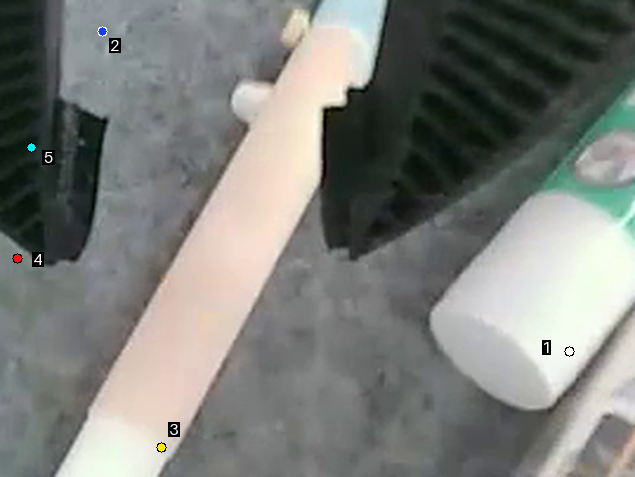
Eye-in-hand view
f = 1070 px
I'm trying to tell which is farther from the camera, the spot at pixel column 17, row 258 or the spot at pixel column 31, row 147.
The spot at pixel column 17, row 258.
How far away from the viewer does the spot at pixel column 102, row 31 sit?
~0.159 m.
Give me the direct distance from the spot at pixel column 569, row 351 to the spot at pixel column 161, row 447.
~0.053 m.
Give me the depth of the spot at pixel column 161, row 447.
~0.131 m.
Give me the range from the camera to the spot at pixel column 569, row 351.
~0.136 m.
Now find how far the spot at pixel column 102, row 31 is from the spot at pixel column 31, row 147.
~0.052 m.
